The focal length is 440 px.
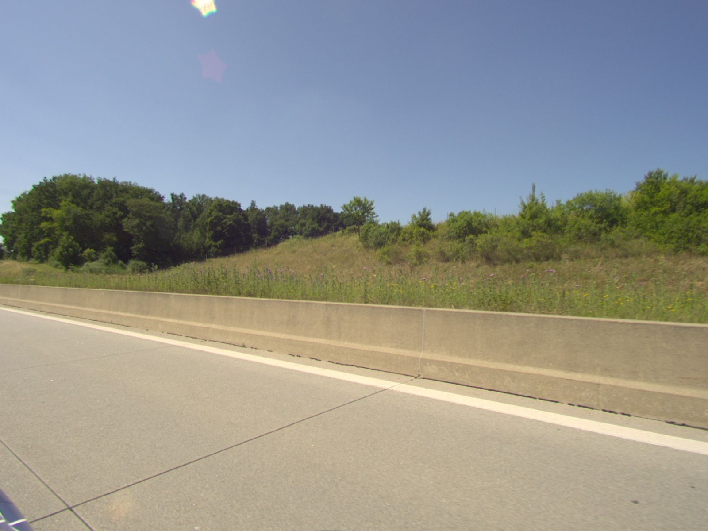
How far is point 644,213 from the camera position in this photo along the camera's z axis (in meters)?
32.1

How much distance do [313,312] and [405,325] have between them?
182 centimetres

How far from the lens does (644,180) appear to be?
32.8 m

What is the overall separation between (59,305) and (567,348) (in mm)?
16384

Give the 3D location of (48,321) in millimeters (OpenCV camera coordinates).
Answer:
(-9346, 1679, 13069)

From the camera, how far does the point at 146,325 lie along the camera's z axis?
1088cm

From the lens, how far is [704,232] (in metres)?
27.6

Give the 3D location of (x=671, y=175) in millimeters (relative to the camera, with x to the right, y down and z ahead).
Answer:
(20943, -5756, 30240)

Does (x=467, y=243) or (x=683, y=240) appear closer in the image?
(x=683, y=240)

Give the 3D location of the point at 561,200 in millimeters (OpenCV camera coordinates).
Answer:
(16173, -4915, 35359)

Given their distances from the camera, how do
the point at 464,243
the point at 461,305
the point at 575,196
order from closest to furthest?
the point at 461,305, the point at 575,196, the point at 464,243

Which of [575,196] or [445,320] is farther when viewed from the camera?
[575,196]

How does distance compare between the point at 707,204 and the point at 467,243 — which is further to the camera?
the point at 467,243

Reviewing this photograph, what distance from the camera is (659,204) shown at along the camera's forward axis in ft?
101

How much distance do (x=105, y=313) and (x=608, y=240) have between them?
31.1 meters

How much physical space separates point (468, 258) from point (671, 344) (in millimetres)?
32401

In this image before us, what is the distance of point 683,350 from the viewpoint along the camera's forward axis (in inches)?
173

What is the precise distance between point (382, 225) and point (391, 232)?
187 centimetres

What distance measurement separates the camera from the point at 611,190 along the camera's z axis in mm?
32984

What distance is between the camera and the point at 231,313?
885cm

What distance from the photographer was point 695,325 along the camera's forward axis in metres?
4.41

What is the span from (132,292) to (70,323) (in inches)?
97.1

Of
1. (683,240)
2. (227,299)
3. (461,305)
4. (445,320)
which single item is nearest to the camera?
(445,320)
